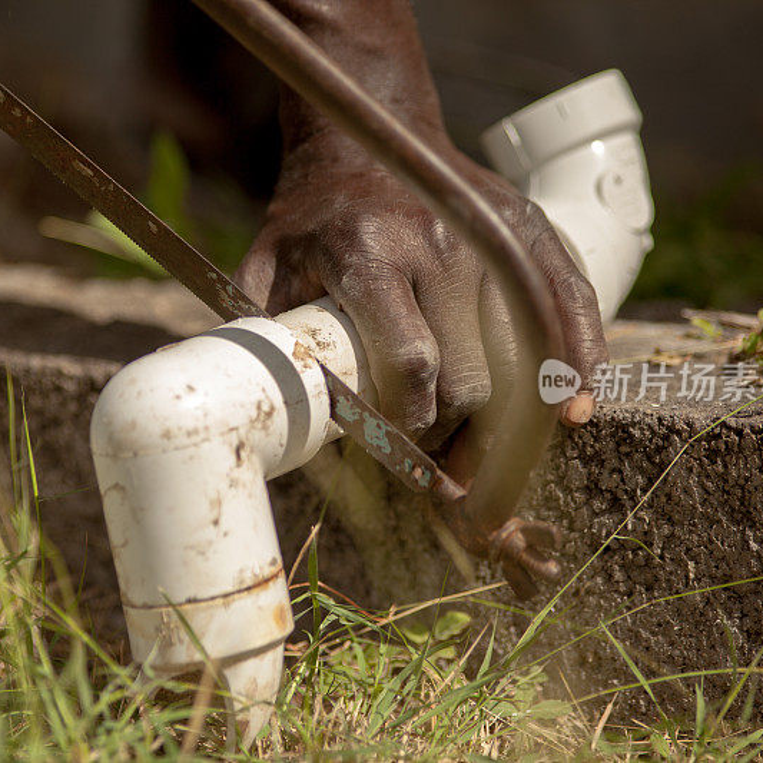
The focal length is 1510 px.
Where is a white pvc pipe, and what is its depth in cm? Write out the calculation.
Position in the image: (281, 415)
Endpoints: (120, 593), (630, 100)
Apparent size = sqrt((630 - 120)**2 + (593 - 100)**2) = 709 px
True size ~ 25.0 cm
Distance from the camera = focal length * true size / apparent size = 1510 * 25.0 / 709 = 53.2 cm
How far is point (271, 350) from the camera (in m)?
0.545
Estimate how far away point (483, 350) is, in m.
0.593
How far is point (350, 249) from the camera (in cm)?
59.0
